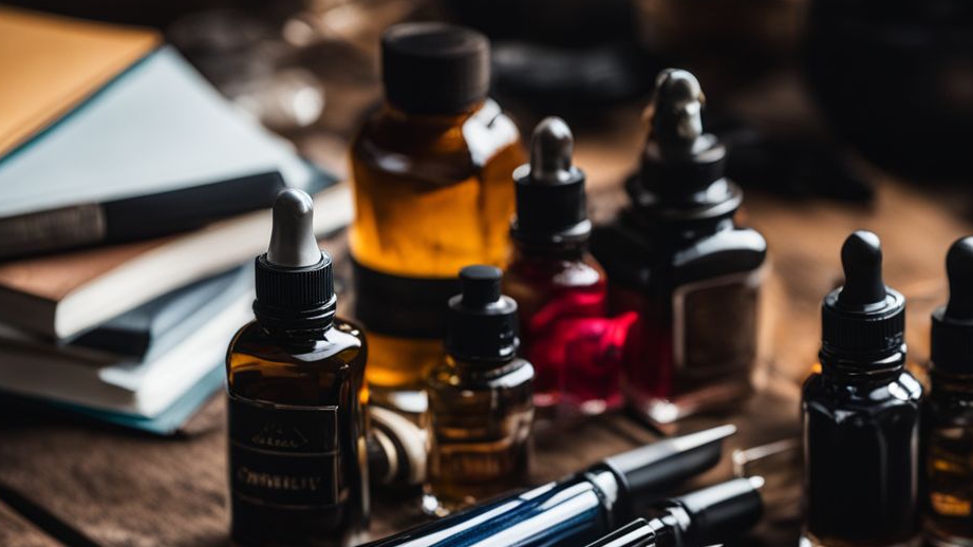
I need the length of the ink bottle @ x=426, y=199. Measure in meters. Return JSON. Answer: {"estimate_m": 0.10}
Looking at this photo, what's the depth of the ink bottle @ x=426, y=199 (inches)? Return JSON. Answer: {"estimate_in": 24}
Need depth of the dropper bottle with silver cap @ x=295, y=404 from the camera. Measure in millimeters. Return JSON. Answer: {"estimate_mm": 546}
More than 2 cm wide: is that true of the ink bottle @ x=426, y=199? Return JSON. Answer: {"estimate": true}
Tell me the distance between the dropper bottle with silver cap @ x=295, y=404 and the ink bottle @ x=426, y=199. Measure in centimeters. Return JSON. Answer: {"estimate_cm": 9}
